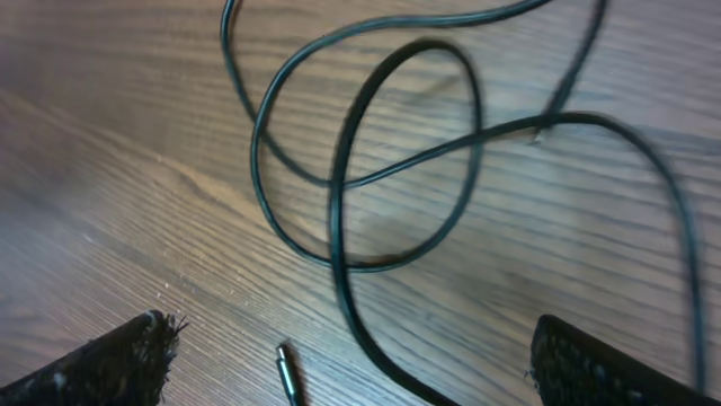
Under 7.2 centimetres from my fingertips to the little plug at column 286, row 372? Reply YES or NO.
NO
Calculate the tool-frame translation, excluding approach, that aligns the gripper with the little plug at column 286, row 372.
left: 4.5 centimetres; down: 12.2 centimetres
